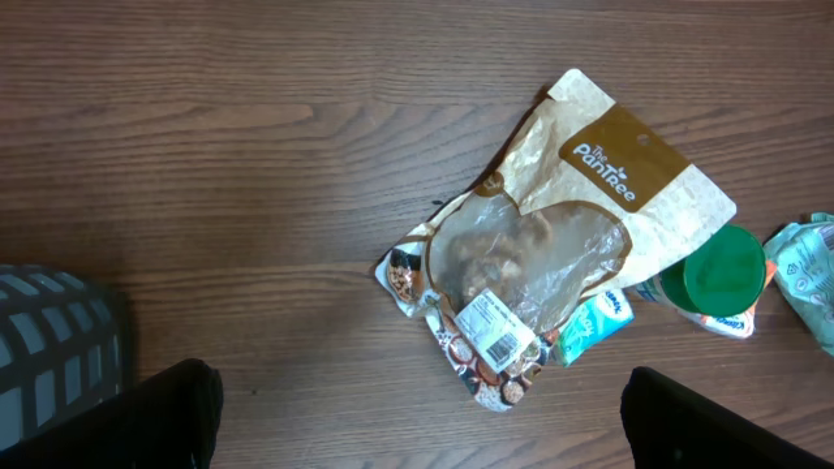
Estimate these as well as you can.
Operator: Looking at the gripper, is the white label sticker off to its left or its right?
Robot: right
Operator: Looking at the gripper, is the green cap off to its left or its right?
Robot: right
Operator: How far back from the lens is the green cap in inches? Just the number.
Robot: 11.3
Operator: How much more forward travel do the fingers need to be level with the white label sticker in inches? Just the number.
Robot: 6.4
